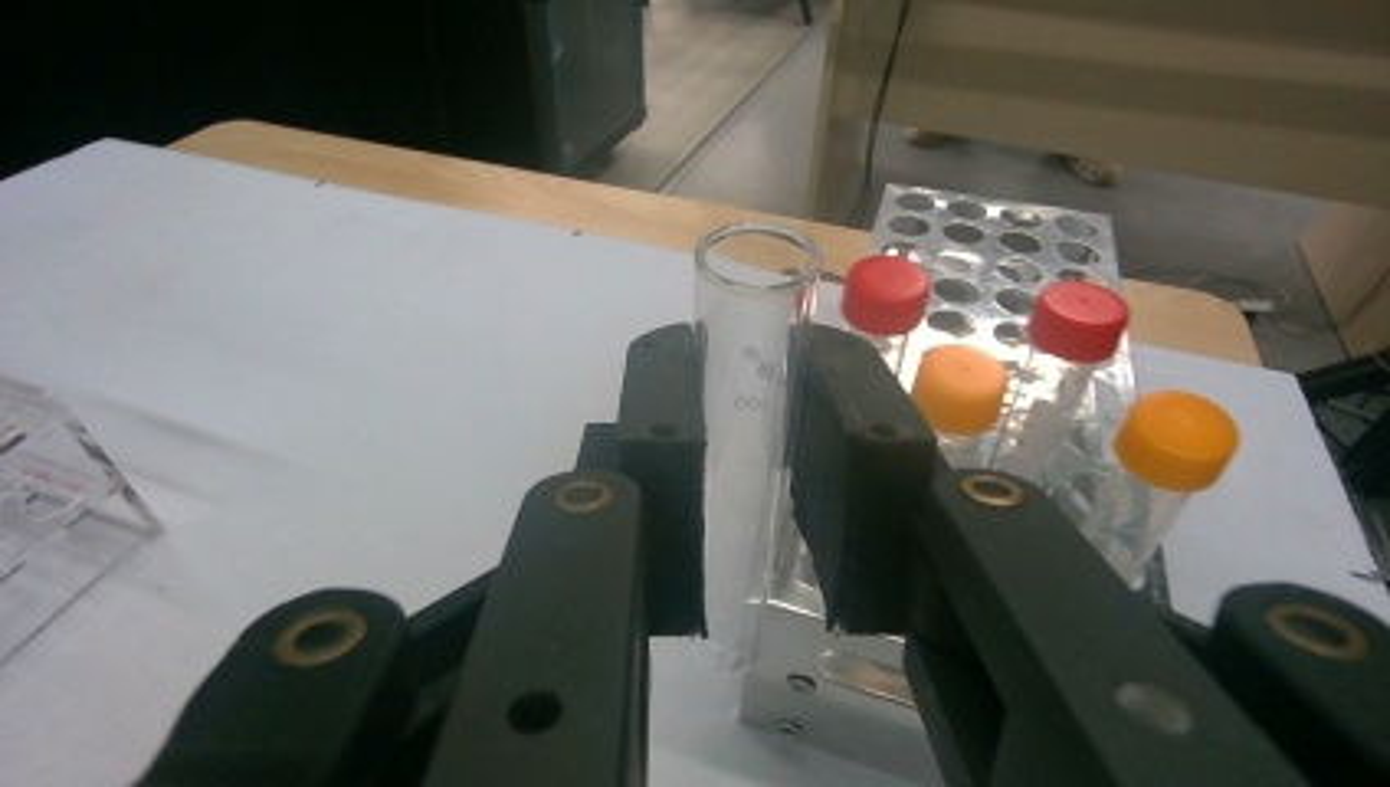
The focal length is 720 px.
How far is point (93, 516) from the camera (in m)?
0.269
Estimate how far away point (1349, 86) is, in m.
1.144
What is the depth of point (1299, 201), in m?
2.017
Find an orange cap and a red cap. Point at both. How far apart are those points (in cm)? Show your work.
Orange cap: at (1178, 434), depth: about 14.8 cm
Red cap: at (886, 283), depth: about 17.5 cm
Difference across the image: about 6.4 cm
Depth difference = 17.5 - 14.8 = 2.7 cm
Total distance = sqrt(difference across the image^2 + depth difference^2) = sqrt(6.4^2 + 2.7^2) = 6.9 cm
